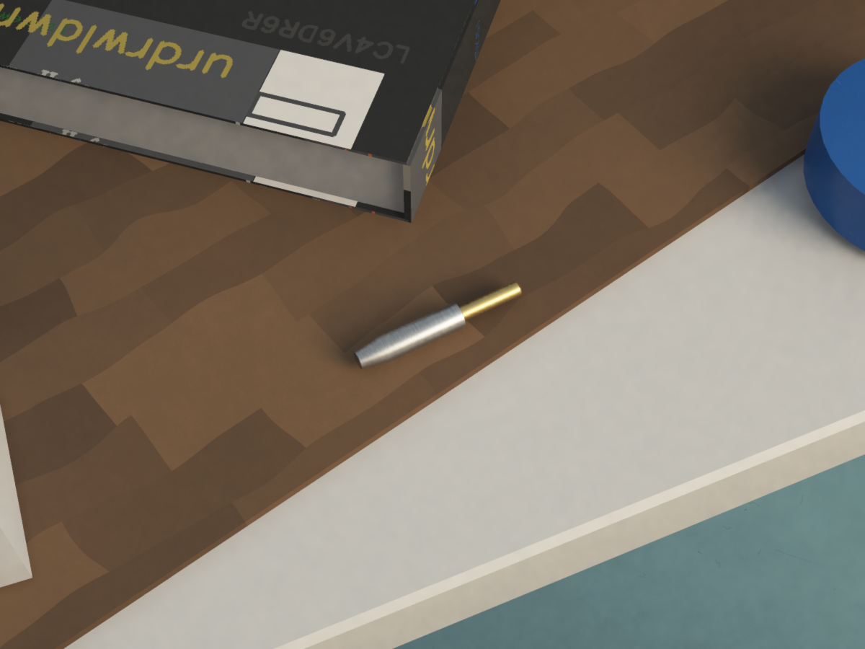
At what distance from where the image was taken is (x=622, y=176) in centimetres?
37.4

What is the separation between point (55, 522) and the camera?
0.316m

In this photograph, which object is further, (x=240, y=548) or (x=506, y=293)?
(x=506, y=293)

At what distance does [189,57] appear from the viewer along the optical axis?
1.194 feet

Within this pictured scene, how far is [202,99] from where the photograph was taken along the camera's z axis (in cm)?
35.6

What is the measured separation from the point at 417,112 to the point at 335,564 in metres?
0.121

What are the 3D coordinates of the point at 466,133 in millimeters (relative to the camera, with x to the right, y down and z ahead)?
(10, -55, 382)

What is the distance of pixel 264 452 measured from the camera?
1.070ft

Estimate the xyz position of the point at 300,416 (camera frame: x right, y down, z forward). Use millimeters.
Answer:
(-33, 23, 332)

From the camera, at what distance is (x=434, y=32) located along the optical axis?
369 millimetres

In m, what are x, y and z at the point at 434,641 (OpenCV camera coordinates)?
(0.001, 0.226, 0.954)

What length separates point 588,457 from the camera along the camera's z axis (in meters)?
0.329

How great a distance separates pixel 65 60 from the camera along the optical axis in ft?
1.192

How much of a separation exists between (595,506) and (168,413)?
108 mm

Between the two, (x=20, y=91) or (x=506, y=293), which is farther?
(x=20, y=91)

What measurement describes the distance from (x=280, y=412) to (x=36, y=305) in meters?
0.073

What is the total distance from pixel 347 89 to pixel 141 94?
55 mm

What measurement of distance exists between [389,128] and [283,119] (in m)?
0.028

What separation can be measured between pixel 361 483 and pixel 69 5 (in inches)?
6.36

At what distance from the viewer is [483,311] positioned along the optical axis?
345 millimetres

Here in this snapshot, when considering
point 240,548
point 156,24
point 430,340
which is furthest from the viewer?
point 156,24

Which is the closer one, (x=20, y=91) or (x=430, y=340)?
(x=430, y=340)

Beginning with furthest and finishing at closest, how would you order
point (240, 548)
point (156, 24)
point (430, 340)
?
point (156, 24) → point (430, 340) → point (240, 548)
